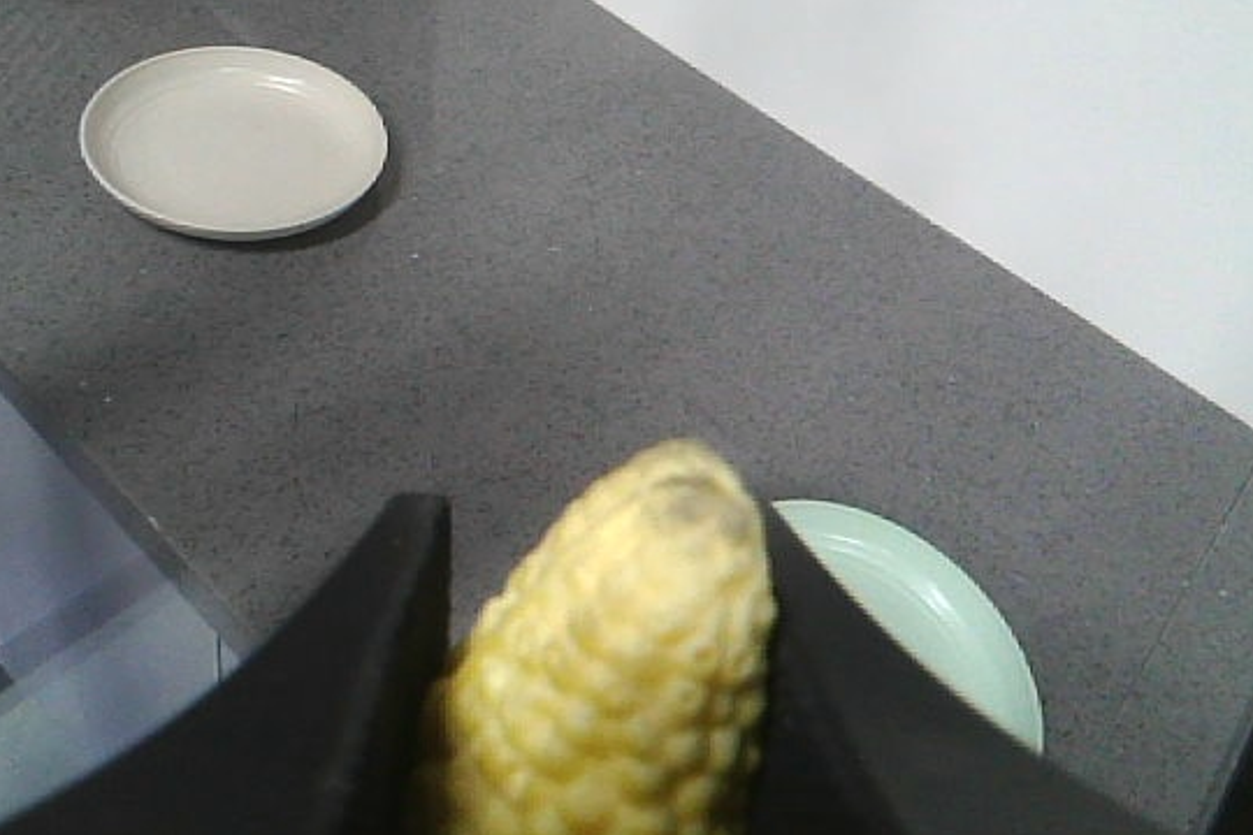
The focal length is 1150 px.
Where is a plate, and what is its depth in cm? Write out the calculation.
Position in the image: (216, 142)
Endpoints: (82, 143), (386, 143)
Span in the image = 386 - 82 = 304 px
Physical span ≈ 19.2 cm
Depth = focal length · physical span / span in the image = 1150 · 19.2 / 304 = 72.6 cm
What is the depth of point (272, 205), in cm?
75.2
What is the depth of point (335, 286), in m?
0.725
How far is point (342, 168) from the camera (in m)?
0.785
